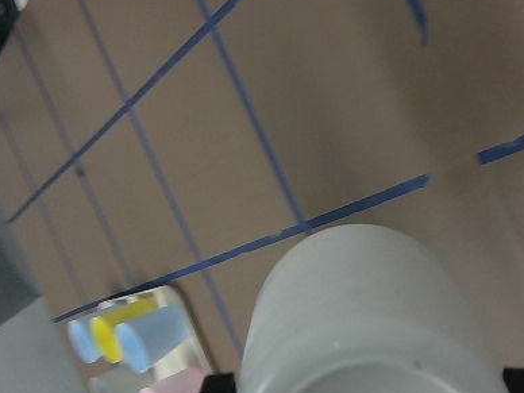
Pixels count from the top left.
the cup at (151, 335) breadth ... 0.066 m
